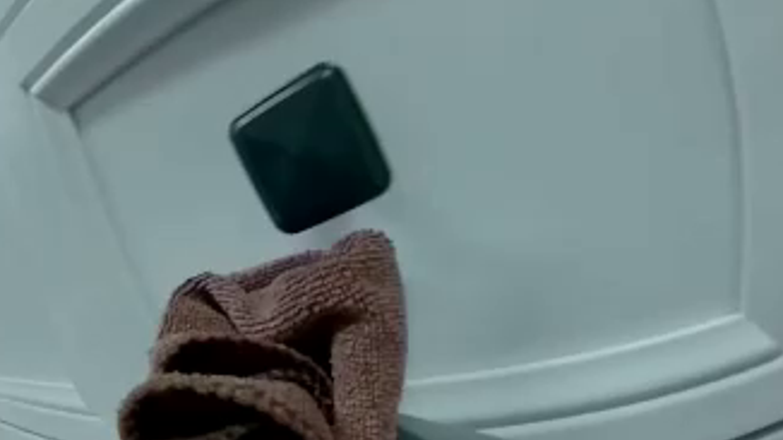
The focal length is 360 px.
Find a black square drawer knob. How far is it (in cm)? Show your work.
Pixel: (311, 147)
Opposite edges: (279, 91), (341, 215)
Size in the image = √((341 - 279)² + (215 - 91)²) = 139 px
Actual size ≈ 3.0 cm
Distance from the camera = focal length · actual size / size in the image = 360 · 3.0 / 139 = 7.8 cm
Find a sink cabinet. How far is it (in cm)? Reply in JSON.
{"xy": [544, 114], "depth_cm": 7.5}
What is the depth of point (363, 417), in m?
0.08
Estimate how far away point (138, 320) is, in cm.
12.7
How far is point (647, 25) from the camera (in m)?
0.06
